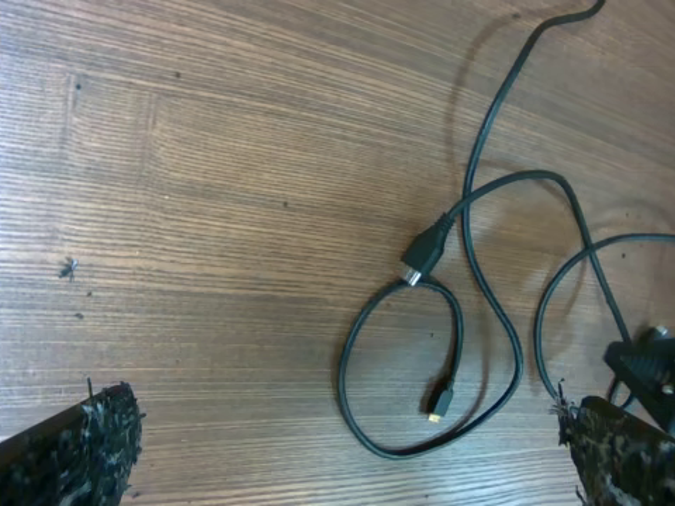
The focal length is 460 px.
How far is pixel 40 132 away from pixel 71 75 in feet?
0.10

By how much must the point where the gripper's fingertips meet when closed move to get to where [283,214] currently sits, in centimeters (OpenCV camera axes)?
(-3.6, -5.7, 17.8)

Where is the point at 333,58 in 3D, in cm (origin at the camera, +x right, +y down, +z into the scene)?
(-0.2, -11.5, 27.0)

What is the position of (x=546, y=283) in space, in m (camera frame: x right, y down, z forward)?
(0.170, 0.025, 0.360)

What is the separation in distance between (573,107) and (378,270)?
0.668ft

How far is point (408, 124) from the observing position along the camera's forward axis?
0.29m

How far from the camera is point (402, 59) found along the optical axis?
0.938ft

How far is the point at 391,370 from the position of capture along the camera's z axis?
317mm

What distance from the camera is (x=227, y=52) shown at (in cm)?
24.9

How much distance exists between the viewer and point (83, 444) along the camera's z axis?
0.08m

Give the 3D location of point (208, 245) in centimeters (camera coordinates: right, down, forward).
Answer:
(-7.2, -0.4, 26.0)

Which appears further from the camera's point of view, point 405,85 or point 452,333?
point 452,333

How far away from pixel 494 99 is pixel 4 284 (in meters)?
0.31

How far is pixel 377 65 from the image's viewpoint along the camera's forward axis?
28.1 cm

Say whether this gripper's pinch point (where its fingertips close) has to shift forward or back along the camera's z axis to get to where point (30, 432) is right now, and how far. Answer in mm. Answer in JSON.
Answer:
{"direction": "back", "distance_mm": 22}

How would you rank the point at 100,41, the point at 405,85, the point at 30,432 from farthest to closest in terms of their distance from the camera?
the point at 405,85
the point at 100,41
the point at 30,432

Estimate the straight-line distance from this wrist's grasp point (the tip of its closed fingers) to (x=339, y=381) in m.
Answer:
0.21

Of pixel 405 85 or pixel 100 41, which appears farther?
pixel 405 85

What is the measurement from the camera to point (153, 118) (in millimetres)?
241

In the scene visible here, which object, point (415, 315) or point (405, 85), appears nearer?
point (405, 85)

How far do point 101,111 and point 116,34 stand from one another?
0.04 m

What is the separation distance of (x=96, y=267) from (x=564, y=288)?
33.9cm

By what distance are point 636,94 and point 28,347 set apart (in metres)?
0.46

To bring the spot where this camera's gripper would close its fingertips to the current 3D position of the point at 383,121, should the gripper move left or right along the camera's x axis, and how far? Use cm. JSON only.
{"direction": "right", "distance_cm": 2.5}

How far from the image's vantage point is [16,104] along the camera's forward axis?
0.719 feet

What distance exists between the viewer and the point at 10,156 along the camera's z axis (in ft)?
0.73

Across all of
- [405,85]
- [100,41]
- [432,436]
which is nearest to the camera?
[100,41]
